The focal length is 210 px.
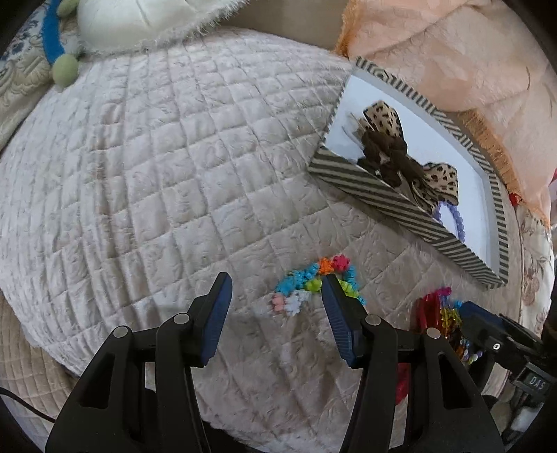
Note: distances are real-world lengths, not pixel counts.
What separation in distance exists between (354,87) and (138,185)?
0.287 metres

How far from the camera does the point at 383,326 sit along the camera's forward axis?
0.230ft

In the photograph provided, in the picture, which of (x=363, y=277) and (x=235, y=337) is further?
(x=363, y=277)

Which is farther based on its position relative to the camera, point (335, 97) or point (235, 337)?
point (335, 97)

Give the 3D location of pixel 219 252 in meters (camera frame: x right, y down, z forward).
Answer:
(-0.038, 0.016, 0.142)

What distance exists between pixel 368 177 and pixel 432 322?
138mm

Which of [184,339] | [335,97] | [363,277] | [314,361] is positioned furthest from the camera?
[335,97]

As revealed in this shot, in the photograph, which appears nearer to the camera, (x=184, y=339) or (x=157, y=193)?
(x=184, y=339)

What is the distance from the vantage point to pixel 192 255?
0.450ft

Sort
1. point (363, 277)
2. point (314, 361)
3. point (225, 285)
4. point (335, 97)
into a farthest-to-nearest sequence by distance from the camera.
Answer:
point (335, 97), point (363, 277), point (314, 361), point (225, 285)

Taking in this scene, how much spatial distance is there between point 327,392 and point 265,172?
7.05 inches

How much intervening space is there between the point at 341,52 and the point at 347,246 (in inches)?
14.44

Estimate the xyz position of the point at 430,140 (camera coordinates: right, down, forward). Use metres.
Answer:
(0.231, -0.130, 0.239)

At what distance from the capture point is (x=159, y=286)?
0.412ft

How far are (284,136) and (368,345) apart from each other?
0.587 ft

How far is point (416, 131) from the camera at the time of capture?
23.7 centimetres

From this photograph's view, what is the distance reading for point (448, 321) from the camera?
0.438ft

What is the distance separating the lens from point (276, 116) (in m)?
0.194

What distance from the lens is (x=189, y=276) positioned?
0.132 m

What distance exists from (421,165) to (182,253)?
0.221m

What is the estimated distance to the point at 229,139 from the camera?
0.572 feet

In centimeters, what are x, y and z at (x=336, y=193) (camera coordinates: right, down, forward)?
(5.1, -3.0, 17.6)

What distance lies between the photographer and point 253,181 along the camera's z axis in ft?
0.541
